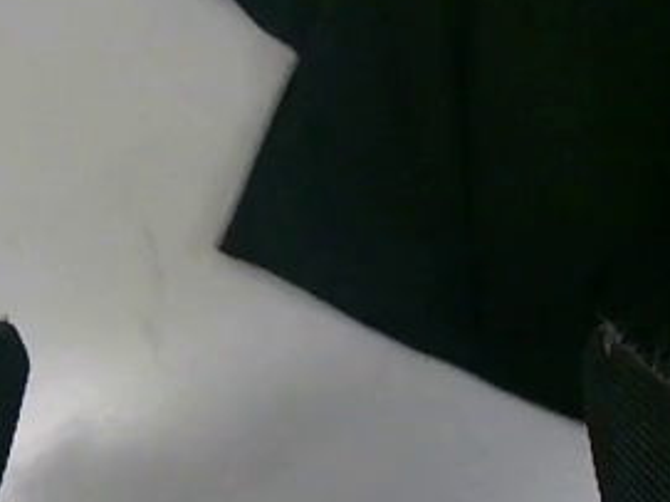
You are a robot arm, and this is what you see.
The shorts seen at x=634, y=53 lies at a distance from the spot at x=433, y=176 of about 96mm.
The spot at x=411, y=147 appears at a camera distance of 353mm.
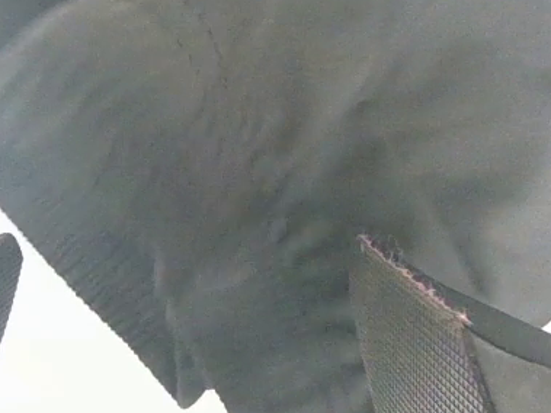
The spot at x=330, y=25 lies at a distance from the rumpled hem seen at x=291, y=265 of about 62mm.
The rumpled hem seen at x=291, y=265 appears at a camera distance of 155mm.
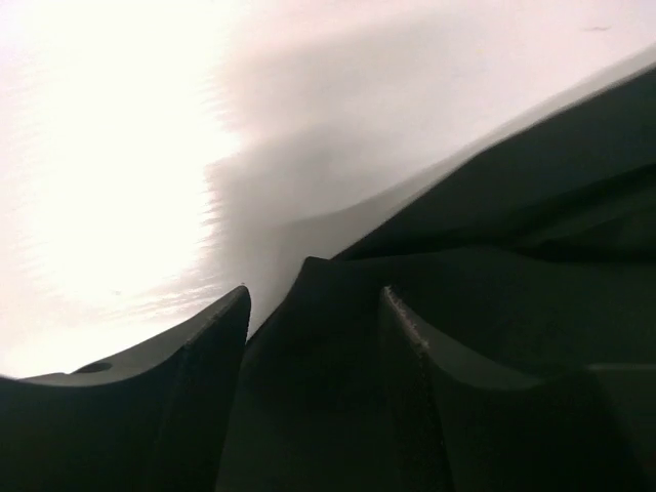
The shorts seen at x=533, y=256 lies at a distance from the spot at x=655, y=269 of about 57mm.
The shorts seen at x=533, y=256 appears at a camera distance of 175mm.
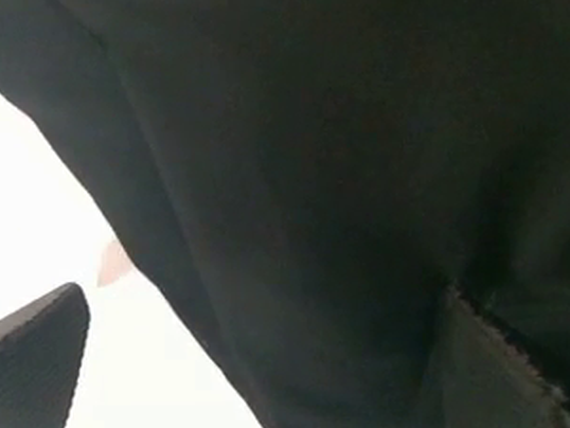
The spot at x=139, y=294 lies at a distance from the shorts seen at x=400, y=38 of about 75mm.
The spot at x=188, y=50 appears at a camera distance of 133mm.
